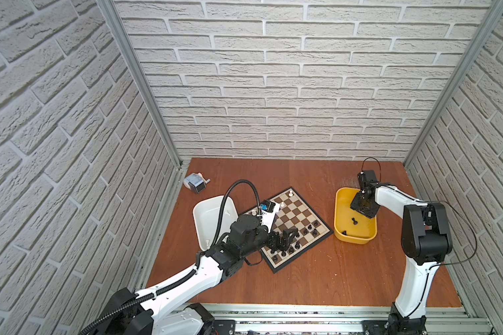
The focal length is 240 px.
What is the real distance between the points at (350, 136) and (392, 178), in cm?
30.1
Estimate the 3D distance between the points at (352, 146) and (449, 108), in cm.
42.1
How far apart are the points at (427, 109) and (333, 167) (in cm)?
48.3
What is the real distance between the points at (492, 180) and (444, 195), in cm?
23.9
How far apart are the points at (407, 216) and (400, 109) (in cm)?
67.1
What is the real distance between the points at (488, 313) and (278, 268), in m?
0.714
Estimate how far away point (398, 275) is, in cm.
88.5
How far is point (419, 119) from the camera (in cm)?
109.5
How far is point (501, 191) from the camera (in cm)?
73.8
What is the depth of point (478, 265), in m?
0.825
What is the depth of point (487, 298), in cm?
79.2
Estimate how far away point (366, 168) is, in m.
1.254
